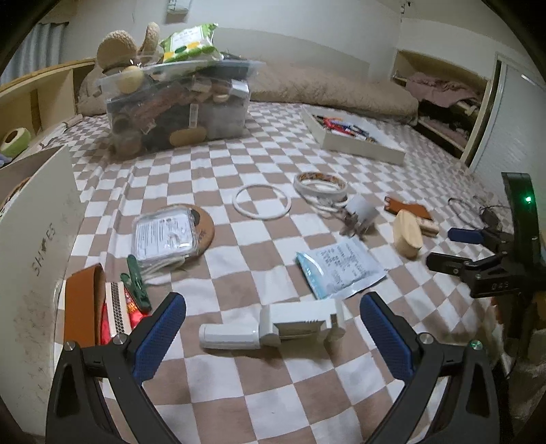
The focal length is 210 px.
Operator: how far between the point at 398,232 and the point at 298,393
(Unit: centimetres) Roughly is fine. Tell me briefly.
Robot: The Euclidean distance from the point at 398,232 to the point at 298,393 measures 25 centimetres.
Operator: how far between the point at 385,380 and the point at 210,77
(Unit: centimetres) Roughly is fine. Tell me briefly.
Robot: The Euclidean distance from the point at 385,380 to the point at 210,77 measures 55 centimetres.
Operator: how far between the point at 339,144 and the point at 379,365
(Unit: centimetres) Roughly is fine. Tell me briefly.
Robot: The Euclidean distance from the point at 339,144 to the point at 379,365 measures 49 centimetres.
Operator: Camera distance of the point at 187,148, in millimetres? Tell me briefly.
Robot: Looking through the camera, the point at 187,148 is about 410 millimetres away.
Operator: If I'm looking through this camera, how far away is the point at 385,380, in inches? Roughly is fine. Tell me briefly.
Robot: The point at 385,380 has a depth from the camera of 5 inches.
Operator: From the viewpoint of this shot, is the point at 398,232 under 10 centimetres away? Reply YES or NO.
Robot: NO
